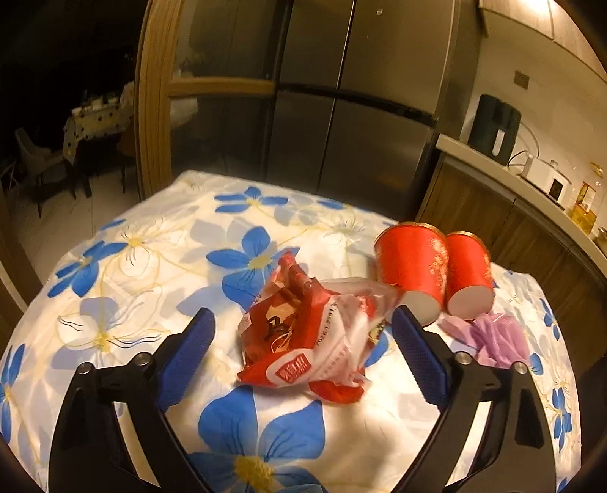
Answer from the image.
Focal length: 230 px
Estimate how far from the lens the crumpled red snack wrapper at (307, 338) is. Report lengths in centimetres. Round it. Answer in JSON.
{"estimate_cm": 11}
Estimate how far from the lens the point at (403, 363) is. Report lengths in centimetres. Round it. Answer in JSON.
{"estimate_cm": 15}
Estimate how far from the lens the flower-print bench at (125, 266) is. Report lengths in centimetres. Round it. Answer in JSON.
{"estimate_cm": 17}
Estimate how far from the lens the point at (361, 128) is. Report lengths in centimetres. Round it. Answer in JSON.
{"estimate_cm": 70}
Estimate how far from the lens the point at (239, 202) is. Report lengths in centimetres. Round it. Answer in JSON.
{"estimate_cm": 30}
Estimate how far from the lens the point at (240, 81) is. Report lengths in centimetres. Round it. Answer in JSON.
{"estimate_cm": 79}
